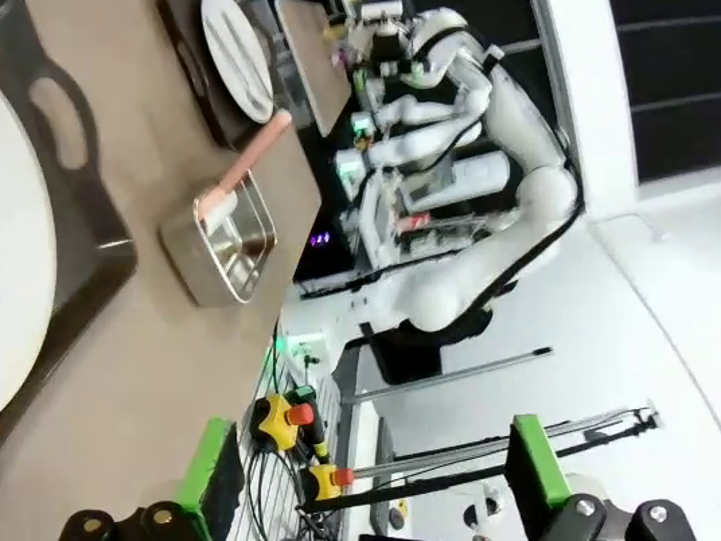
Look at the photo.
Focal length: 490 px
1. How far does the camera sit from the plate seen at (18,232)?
I'd estimate 27.4 centimetres.
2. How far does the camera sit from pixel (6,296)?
I'd estimate 25.6 centimetres.
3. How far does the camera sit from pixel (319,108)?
I'd estimate 192.9 centimetres.
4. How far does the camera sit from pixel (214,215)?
I'd estimate 51.1 centimetres.
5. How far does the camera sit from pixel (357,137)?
I'd estimate 247.0 centimetres.
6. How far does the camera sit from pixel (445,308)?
I'd estimate 98.0 centimetres.
